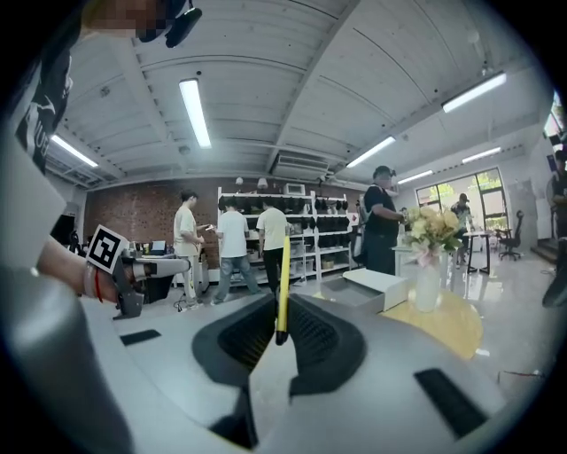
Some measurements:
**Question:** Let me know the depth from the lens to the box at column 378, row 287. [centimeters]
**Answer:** 39.3 centimeters

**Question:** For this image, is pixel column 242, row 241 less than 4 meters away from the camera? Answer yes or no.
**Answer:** yes

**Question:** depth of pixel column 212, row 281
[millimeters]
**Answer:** 2763 millimeters

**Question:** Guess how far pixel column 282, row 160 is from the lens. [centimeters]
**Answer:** 283.4 centimeters

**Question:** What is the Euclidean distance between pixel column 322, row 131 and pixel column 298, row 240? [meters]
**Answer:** 2.344 meters

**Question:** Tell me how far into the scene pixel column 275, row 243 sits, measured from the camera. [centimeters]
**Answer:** 204.7 centimeters

